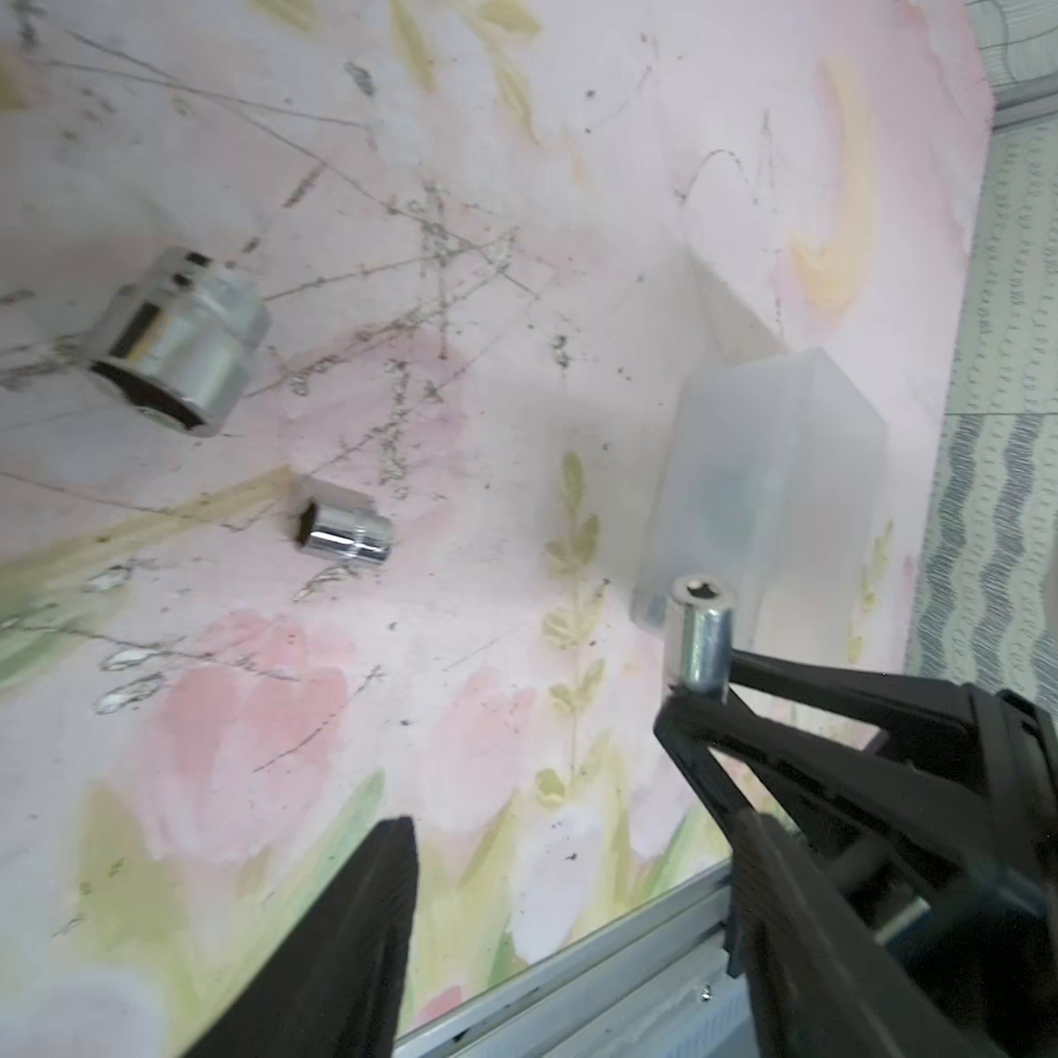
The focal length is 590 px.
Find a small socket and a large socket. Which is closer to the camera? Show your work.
Small socket: pixel (345, 530), depth ≈ 18.0 cm
Large socket: pixel (179, 342), depth ≈ 13.3 cm
Depths: 13.3 < 18.0
Answer: large socket
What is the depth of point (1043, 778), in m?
0.157
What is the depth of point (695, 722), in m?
0.171
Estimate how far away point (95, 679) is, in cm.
15.4
